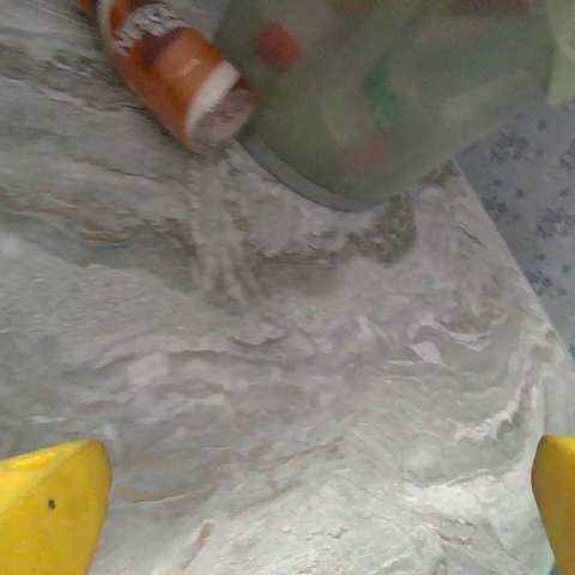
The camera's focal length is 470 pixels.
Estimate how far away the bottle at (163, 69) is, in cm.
29.8
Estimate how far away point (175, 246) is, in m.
0.294
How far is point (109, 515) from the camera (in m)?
0.215
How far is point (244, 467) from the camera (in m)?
0.263
